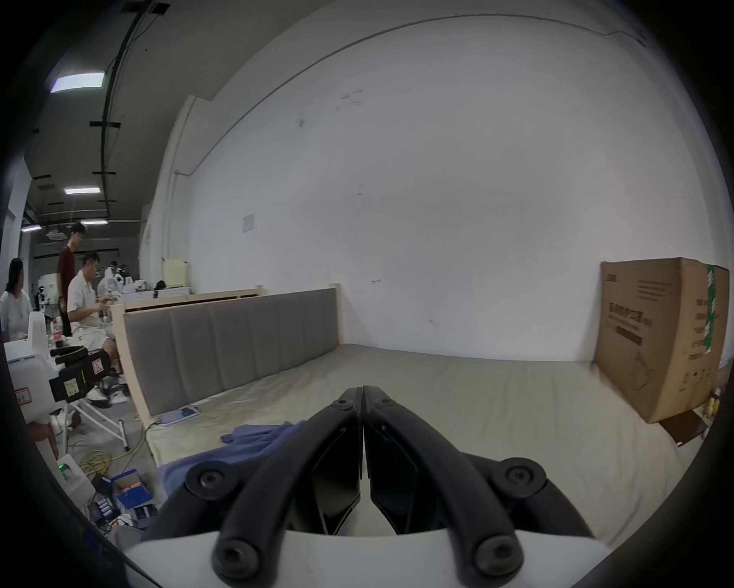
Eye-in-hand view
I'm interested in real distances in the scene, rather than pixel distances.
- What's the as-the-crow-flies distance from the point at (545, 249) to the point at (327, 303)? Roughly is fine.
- 121 cm
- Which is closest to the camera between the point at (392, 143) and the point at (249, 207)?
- the point at (392, 143)
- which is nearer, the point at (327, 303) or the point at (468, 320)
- the point at (468, 320)
